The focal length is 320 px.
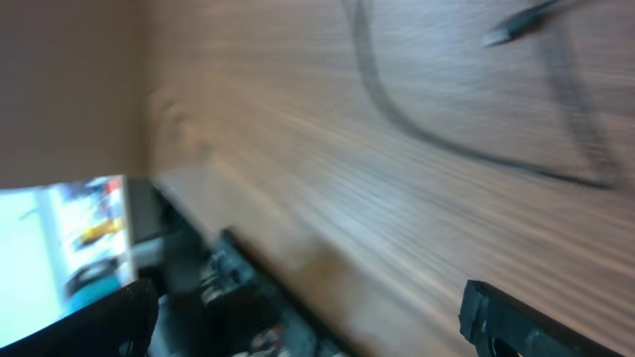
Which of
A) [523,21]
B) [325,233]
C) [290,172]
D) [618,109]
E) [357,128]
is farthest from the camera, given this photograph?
[290,172]

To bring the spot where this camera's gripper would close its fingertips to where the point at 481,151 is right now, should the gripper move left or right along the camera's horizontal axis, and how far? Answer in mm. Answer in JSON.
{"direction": "right", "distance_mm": 109}

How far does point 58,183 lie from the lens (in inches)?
27.43

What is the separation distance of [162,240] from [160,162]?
67.83 inches

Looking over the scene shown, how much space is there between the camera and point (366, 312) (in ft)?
1.032

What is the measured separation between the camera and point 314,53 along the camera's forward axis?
0.307 metres

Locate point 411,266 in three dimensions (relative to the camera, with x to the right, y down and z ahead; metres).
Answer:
(0.080, 0.073, 0.265)

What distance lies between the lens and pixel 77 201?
70.26 inches

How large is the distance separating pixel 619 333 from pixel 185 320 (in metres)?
0.334

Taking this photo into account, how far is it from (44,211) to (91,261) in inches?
15.30

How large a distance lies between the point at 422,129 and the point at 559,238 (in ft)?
0.354

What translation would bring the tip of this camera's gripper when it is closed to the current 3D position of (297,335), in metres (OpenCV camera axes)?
(-0.019, 0.143, 0.266)

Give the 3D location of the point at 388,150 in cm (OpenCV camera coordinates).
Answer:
(6.0, -2.2, 26.2)

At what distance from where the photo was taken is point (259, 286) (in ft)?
1.369

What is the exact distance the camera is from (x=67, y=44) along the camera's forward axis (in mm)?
618

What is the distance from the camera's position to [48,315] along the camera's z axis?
201.1 centimetres

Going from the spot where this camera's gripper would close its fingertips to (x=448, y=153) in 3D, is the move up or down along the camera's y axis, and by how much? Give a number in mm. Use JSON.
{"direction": "up", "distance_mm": 52}

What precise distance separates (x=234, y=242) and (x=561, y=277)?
1.316 ft

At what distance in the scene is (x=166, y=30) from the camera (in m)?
0.571

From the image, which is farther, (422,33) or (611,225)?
(422,33)

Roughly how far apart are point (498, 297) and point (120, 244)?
225.3cm

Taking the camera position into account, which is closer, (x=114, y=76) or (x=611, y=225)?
(x=611, y=225)

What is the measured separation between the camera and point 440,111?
0.225 meters

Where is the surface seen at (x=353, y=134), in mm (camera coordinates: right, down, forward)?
(35, -39, 287)

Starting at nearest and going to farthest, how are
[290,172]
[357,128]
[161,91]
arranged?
[357,128] < [290,172] < [161,91]

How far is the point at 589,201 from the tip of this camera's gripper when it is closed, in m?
0.168

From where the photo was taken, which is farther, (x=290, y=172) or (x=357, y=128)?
(x=290, y=172)
